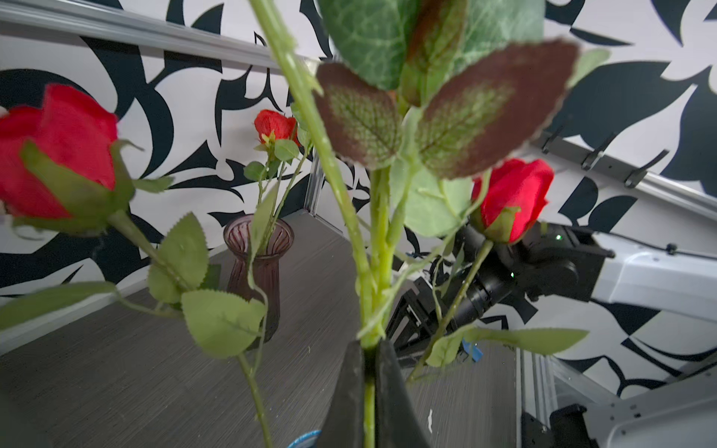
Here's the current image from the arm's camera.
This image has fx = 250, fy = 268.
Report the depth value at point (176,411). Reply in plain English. Point (176,411) appears at a camera distance of 35.2 cm.
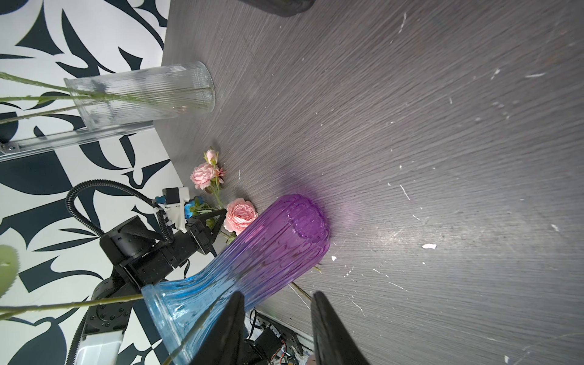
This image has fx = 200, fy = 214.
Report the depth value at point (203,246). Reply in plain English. Point (203,246) appears at a camera distance of 42.5 cm.
